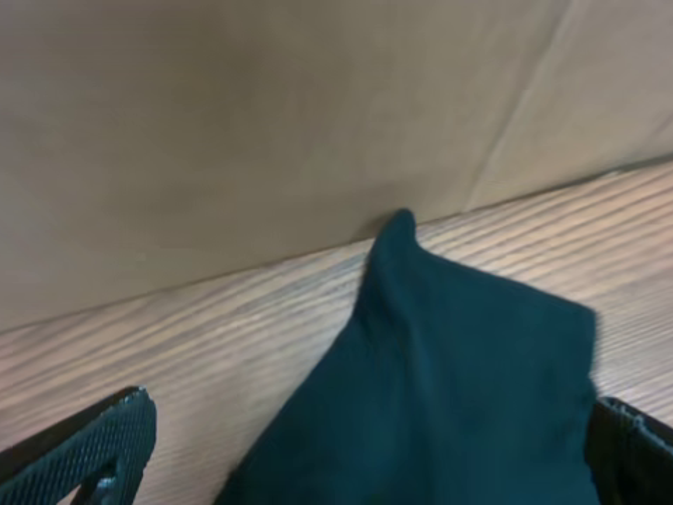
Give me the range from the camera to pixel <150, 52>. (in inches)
5.0 inches
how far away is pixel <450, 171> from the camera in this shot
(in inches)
9.4 inches
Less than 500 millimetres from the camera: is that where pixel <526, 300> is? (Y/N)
Y
